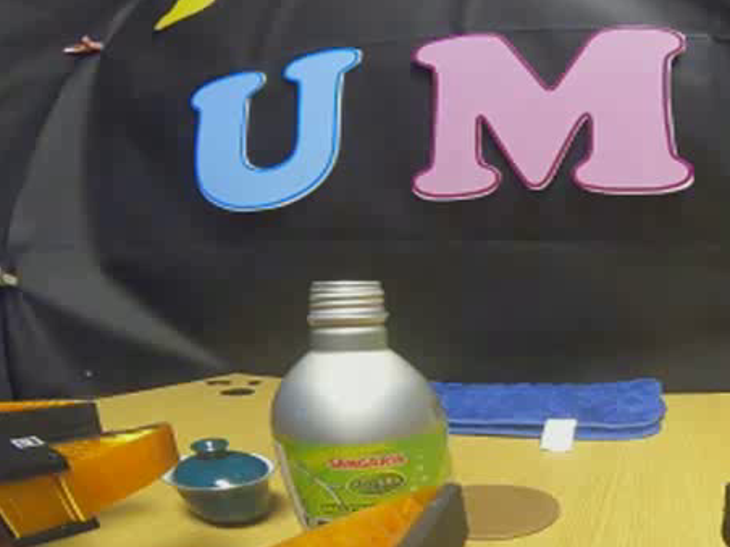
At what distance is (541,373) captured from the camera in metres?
0.643

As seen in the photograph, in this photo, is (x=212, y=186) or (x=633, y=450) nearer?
(x=633, y=450)

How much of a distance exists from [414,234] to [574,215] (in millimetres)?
221

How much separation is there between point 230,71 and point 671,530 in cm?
91.3

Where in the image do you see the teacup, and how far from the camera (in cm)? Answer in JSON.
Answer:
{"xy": [222, 483], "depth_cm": 32.6}

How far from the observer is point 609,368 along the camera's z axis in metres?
0.597

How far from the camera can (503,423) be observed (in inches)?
20.05

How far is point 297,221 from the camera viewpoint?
78.8cm

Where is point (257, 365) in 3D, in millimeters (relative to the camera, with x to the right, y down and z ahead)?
(-184, 160, 822)

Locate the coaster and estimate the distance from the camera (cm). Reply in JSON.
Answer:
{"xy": [507, 510], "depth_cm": 32.1}

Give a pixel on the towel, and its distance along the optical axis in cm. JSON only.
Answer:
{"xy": [551, 407], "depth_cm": 52.9}

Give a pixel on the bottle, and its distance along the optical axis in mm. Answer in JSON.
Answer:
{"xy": [360, 421], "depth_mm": 156}

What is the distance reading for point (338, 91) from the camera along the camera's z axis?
2.403ft

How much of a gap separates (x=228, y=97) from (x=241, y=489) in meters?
0.696

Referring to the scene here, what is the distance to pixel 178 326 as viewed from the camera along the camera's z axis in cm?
83.5

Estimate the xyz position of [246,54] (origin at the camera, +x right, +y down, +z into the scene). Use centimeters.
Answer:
(-24.1, -40.5, 79.4)

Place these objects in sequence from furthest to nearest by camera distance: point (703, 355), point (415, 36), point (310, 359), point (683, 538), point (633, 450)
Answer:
point (415, 36), point (703, 355), point (633, 450), point (683, 538), point (310, 359)

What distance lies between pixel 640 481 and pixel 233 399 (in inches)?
24.29

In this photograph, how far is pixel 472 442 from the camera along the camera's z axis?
0.496m

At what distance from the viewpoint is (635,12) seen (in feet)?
1.754

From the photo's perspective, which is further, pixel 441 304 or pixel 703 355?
pixel 441 304
